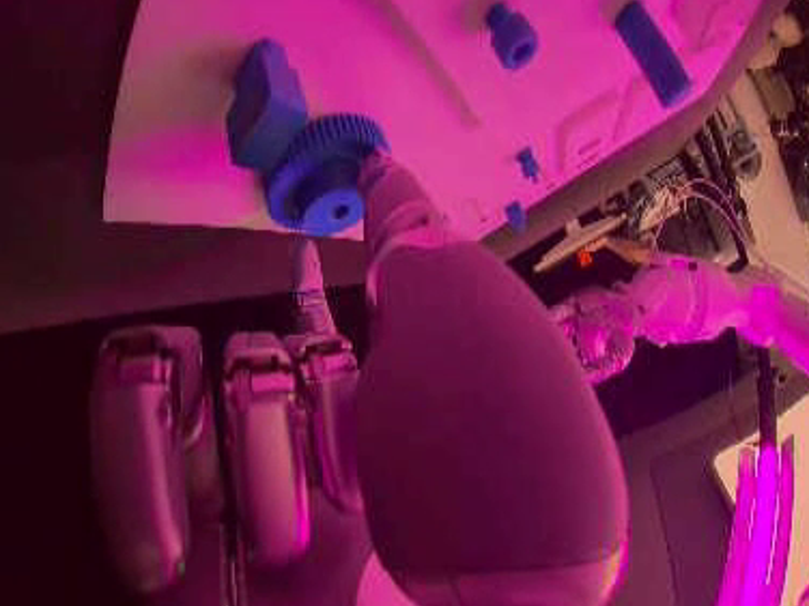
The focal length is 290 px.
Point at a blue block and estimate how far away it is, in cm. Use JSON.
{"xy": [267, 110], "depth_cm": 5.8}
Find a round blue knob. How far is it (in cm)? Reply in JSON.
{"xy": [515, 41], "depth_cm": 6.2}
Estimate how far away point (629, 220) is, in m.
1.173
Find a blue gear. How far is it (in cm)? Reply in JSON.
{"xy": [315, 188], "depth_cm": 10.7}
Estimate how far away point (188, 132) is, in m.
0.077
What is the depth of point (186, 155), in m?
0.085
